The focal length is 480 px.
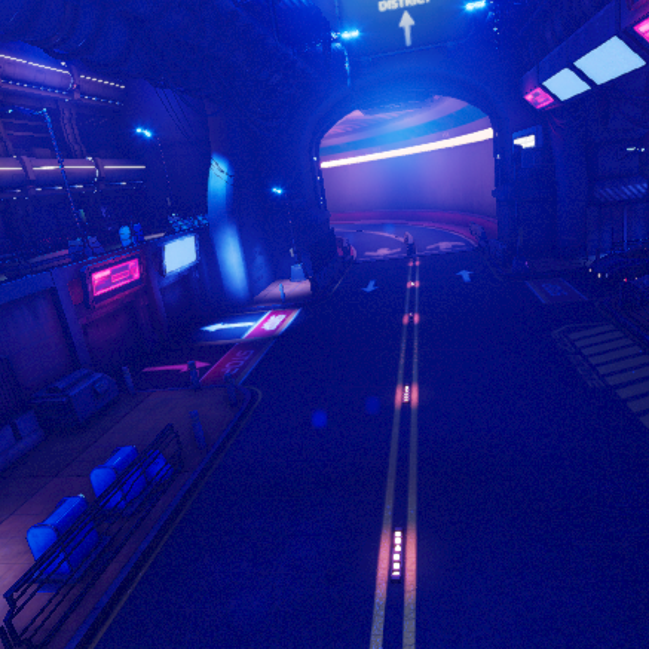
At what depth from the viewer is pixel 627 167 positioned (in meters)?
25.5

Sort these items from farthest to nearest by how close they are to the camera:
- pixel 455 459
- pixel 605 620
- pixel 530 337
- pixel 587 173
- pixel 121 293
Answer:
pixel 587 173 > pixel 121 293 > pixel 530 337 > pixel 455 459 > pixel 605 620

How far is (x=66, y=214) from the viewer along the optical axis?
26.1 m

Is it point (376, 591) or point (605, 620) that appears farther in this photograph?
point (376, 591)

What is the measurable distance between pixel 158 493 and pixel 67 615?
313 centimetres

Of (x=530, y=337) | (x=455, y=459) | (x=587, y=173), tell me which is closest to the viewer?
(x=455, y=459)

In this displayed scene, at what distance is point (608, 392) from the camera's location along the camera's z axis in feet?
40.9

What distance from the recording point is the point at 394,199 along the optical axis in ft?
194

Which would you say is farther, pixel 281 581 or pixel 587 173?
pixel 587 173

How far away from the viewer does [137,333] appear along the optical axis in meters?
21.9

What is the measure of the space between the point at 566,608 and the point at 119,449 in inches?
370

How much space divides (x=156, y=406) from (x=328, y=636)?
10529 millimetres

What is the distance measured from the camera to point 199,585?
8.78 metres

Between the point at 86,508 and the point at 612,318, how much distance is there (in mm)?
17774

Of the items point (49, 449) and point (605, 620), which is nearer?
point (605, 620)

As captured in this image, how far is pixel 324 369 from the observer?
17.3 metres

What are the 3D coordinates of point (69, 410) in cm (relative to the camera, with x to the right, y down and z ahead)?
(-751, 252, 1478)

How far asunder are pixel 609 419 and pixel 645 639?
5.94 meters

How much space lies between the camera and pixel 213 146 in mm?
27360

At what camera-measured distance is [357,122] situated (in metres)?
53.5

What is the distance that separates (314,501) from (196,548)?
8.08 feet

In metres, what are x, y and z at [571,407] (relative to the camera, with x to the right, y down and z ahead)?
(6.49, 2.17, 12.09)

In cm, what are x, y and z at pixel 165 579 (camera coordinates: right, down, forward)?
(-286, 464, 906)
